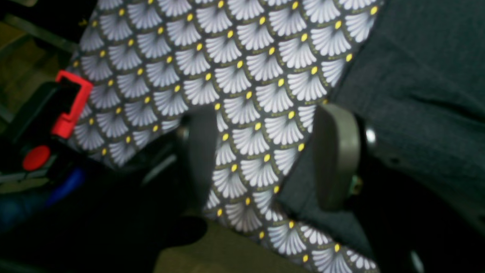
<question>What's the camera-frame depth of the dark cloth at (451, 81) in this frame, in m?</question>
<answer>0.187 m</answer>
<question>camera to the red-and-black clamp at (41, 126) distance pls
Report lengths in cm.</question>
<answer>21.6 cm</answer>
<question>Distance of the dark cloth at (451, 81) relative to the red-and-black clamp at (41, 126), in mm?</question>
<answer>336 mm</answer>
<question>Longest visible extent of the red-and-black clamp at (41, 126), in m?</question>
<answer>0.102 m</answer>
